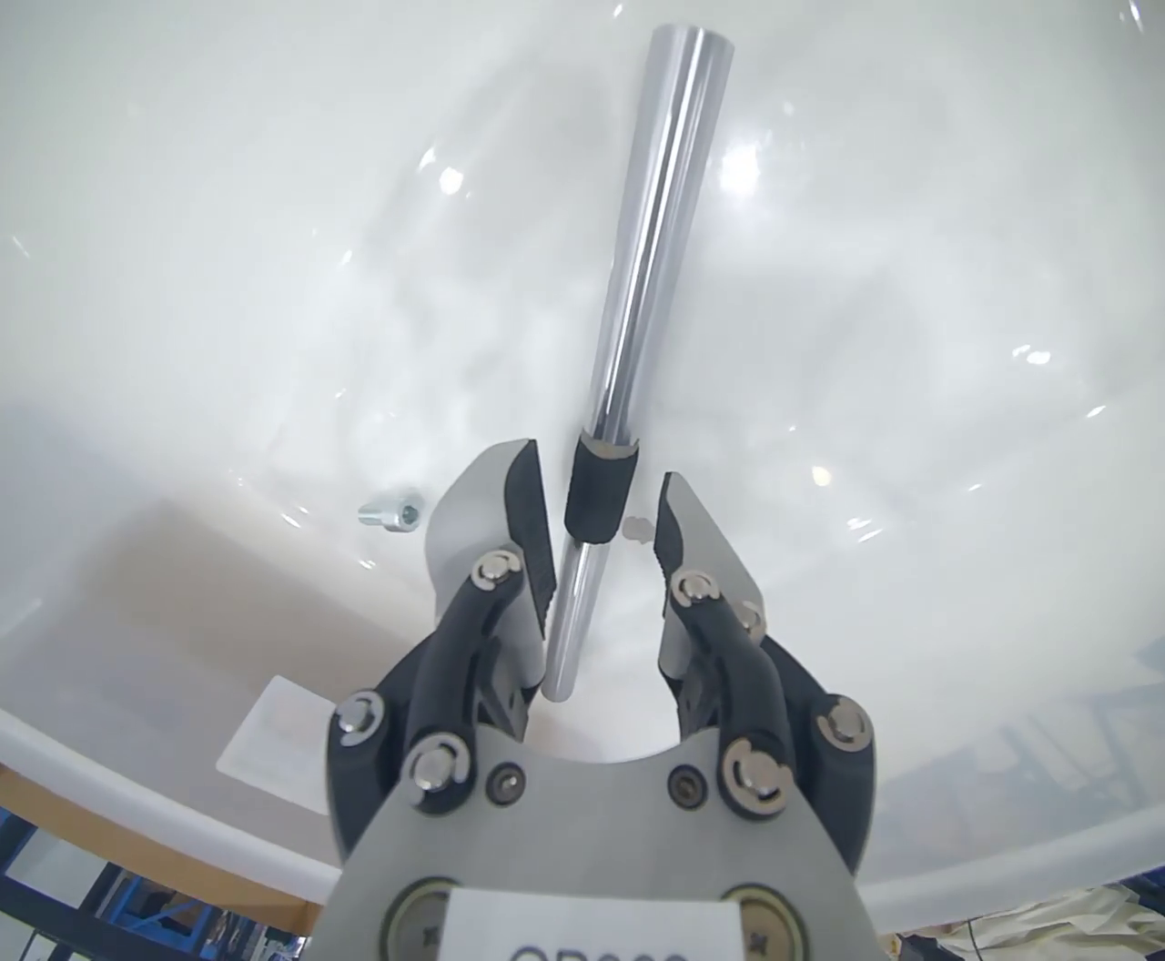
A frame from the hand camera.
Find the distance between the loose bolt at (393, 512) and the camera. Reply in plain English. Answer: The camera sees the loose bolt at (393, 512) at a depth of 16.2 centimeters.
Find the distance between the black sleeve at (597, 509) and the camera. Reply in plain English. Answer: The camera sees the black sleeve at (597, 509) at a depth of 13.7 centimeters.
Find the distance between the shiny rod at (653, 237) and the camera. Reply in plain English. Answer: The camera sees the shiny rod at (653, 237) at a depth of 10.5 centimeters.
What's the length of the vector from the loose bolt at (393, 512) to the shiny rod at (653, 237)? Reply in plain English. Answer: The segment joining the loose bolt at (393, 512) and the shiny rod at (653, 237) has a length of 12.6 centimeters.
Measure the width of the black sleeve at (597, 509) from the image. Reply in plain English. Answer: Side to side, the width of the black sleeve at (597, 509) is about 1.8 centimeters.
